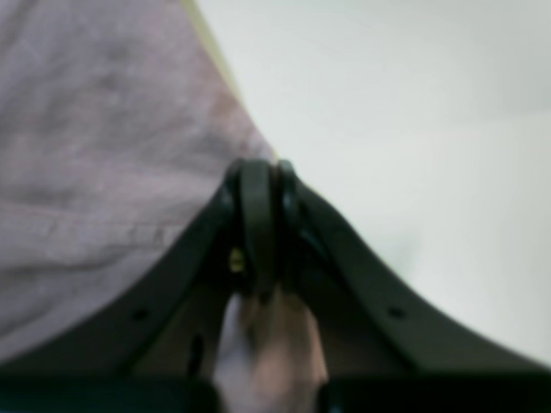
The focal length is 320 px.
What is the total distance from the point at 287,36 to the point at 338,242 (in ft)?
0.266

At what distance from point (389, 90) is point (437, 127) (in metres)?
0.022

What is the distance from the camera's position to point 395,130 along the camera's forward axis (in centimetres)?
11.4

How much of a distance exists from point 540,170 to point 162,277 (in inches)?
5.11

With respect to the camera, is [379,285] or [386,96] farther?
[386,96]

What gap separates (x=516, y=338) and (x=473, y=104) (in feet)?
0.278

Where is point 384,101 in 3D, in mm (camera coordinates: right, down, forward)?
(39, -38, 114)

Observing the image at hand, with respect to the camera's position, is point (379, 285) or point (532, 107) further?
point (532, 107)

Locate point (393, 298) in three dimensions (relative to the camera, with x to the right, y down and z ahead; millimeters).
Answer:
(23, 18, 62)

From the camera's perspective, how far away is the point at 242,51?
0.116 m

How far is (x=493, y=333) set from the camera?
0.112 metres

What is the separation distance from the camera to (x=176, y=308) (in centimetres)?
6.0

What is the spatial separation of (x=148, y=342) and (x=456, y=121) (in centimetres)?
11.8

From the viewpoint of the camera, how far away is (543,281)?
11.2cm

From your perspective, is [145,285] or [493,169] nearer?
[145,285]

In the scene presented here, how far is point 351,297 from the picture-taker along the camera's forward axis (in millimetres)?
64

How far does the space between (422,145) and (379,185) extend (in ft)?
0.069

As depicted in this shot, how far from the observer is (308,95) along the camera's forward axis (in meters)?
0.115

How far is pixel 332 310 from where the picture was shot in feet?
0.254

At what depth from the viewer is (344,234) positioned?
8.1cm

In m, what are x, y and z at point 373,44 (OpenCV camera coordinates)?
(0.036, -0.059, 0.114)
